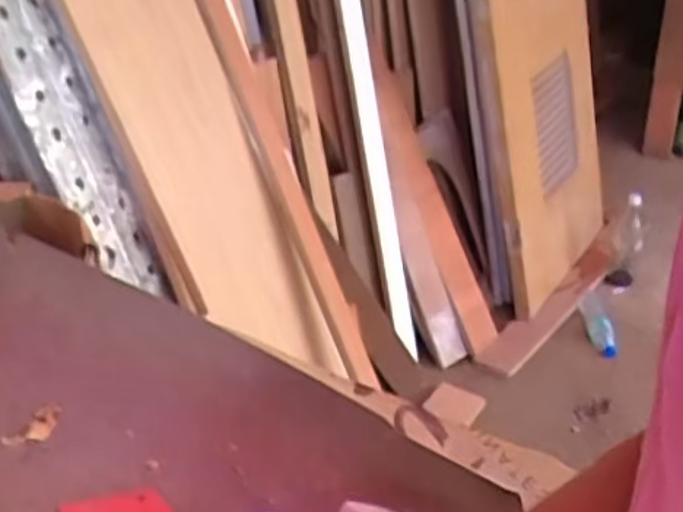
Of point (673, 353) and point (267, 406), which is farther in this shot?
point (267, 406)

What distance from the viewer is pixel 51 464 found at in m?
0.75

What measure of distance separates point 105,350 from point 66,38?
564mm

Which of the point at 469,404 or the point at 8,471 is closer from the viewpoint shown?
the point at 8,471

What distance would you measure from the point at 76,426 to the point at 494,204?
161.9 cm

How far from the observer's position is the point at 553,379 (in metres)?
2.14

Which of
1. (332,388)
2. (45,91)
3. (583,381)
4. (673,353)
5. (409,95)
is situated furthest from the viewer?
(583,381)

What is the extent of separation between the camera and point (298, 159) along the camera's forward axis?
1.67 meters

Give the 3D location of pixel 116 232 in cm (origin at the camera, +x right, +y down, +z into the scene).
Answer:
(-35.0, -3.6, 126.3)

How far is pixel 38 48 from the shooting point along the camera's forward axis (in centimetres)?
113.9

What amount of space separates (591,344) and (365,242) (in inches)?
28.17

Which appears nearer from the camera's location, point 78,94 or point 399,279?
point 78,94

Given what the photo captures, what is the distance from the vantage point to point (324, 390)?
2.389 ft

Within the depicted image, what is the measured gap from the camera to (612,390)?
6.487 ft

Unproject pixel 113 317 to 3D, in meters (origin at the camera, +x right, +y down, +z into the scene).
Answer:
(-0.236, 0.064, 0.840)

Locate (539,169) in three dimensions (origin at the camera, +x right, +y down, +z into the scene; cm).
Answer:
(51.9, -22.6, 217.3)

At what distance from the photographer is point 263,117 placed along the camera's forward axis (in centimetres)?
155.3

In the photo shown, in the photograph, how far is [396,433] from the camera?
2.247ft

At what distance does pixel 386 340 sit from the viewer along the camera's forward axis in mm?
1982

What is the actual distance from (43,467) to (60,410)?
0.238ft

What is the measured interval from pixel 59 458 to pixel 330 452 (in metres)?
0.26

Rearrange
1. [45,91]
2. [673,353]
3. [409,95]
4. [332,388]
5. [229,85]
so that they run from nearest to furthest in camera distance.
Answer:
1. [673,353]
2. [332,388]
3. [45,91]
4. [229,85]
5. [409,95]

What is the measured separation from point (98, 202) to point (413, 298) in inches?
39.52
